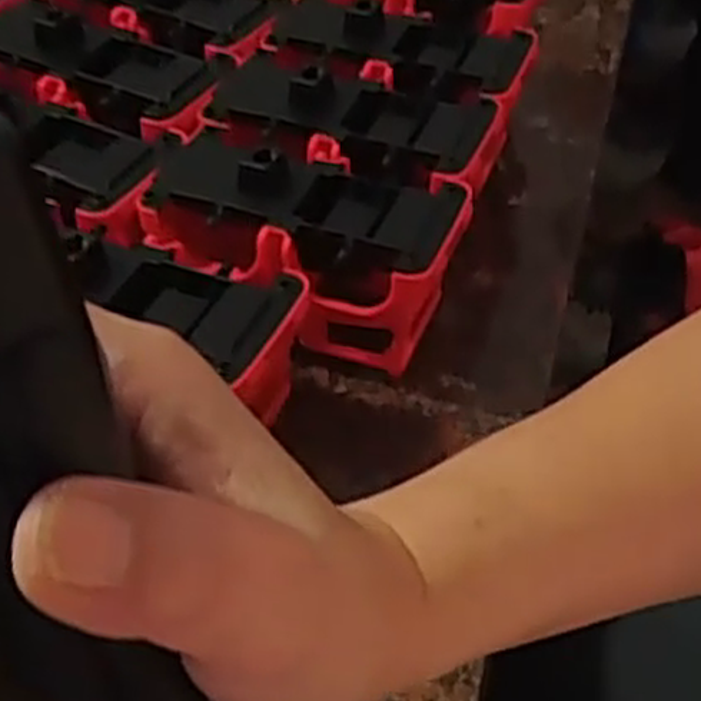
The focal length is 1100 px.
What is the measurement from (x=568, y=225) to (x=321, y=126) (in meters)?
0.182

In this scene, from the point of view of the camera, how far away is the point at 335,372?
0.584 m

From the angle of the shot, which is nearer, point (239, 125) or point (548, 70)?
point (239, 125)

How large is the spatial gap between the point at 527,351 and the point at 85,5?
1.150 feet

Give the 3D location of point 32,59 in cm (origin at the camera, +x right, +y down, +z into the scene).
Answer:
(-17.7, -16.3, 64.8)

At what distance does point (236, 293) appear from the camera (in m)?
0.507

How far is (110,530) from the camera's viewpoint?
5.76 inches

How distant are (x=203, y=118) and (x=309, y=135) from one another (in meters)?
0.056

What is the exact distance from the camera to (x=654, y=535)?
0.934 feet

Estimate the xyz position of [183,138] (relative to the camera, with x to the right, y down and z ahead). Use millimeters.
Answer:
(-86, -111, 592)

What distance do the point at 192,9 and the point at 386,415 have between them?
1.010 feet

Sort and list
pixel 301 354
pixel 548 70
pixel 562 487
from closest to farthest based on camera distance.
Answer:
pixel 562 487, pixel 301 354, pixel 548 70

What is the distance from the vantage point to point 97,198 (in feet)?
1.829

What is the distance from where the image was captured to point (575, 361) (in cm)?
156.3

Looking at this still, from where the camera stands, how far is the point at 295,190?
0.553 m

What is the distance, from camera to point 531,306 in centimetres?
62.3

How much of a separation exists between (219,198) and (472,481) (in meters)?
0.320

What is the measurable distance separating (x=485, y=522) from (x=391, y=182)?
349 mm

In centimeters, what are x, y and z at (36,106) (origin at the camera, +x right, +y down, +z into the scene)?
(-16.5, -12.9, 60.9)

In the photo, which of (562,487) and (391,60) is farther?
(391,60)

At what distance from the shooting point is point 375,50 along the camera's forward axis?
0.643 metres

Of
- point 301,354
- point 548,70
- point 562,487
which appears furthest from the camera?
point 548,70
